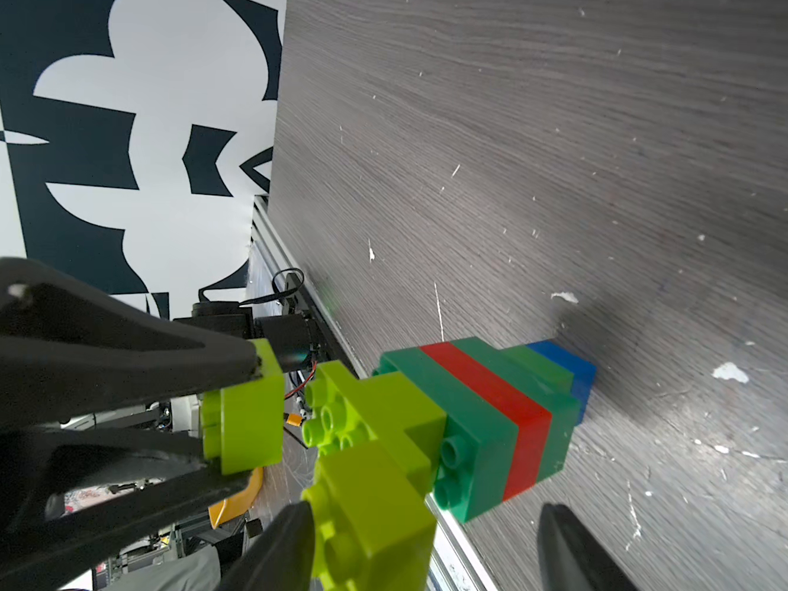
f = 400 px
Query: Is the matte grey wood grain located at <732, 160> inside 10 inches of the manipulator's finger tips? (yes/no)
Result: Yes.
Query: Hey, is the red block located at <491, 387> within 1.7 inches of your fingertips right now? (yes/no)
Result: No.
Query: Tell me if the tool tip is pointed at the green brick located at <479, 442> with no more than 1.2 inches of miss. (yes/no)
Result: Yes.
Query: Does reaching the lime-green lego brick located at <380, 407> mean moving the hand left or right?
Result: Left.
Query: Does the TCP fall short of the lime-green lego brick located at <380, 407> after 0.81 inches along its heading? (yes/no)
Result: Yes.
